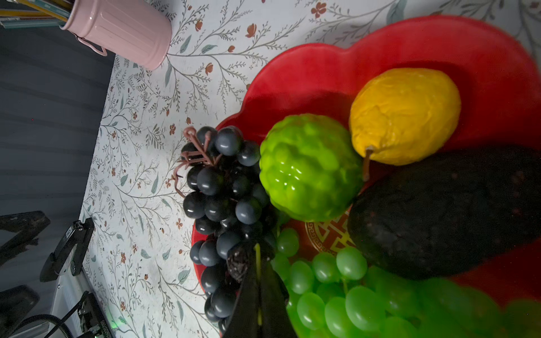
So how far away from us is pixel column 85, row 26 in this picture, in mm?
248 mm from the camera.
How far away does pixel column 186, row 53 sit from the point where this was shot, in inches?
The depth is 11.5 in.
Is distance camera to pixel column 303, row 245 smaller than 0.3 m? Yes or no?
Yes.
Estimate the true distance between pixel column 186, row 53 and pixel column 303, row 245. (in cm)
Approximately 29.9 cm.
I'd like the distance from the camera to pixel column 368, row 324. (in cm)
Maybe 9.4 cm.
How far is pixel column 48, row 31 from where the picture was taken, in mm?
I'd say 384 mm.
